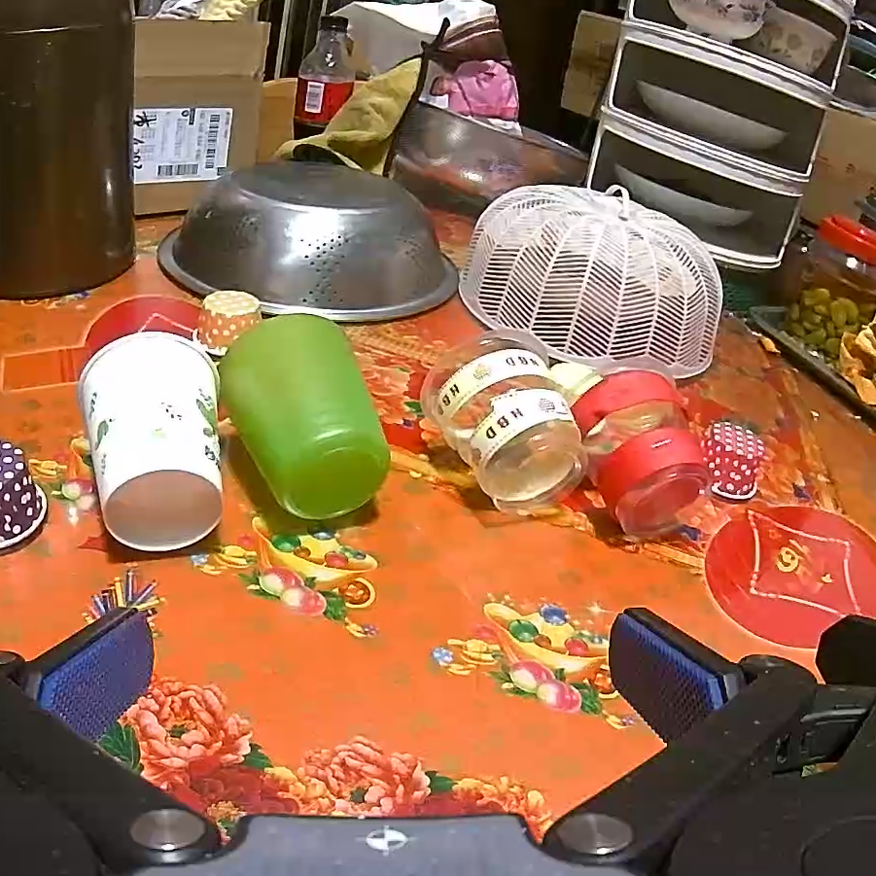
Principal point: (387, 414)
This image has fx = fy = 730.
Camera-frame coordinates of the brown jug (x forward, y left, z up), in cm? 43.0, 24.2, 22.0
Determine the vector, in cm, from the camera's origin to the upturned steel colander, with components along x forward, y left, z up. 51.0, 4.7, 14.7
